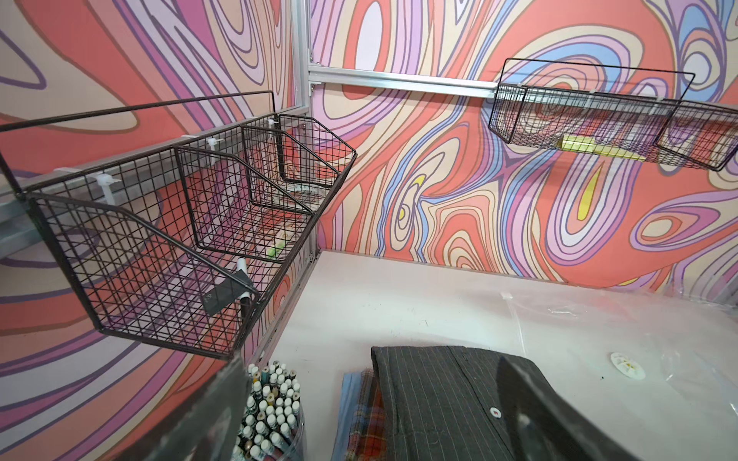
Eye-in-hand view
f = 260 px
Measure the gap from the fingertips to the grey cloth at (436, 383). [m] No need to be exact. Digits only.
Answer: 0.29
